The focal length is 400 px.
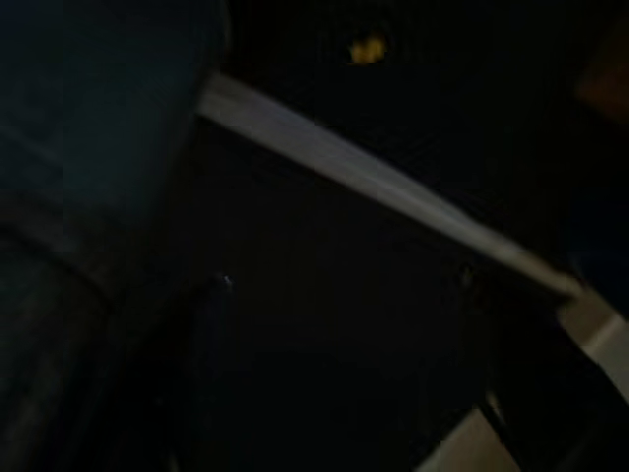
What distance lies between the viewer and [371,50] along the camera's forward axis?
0.544 meters
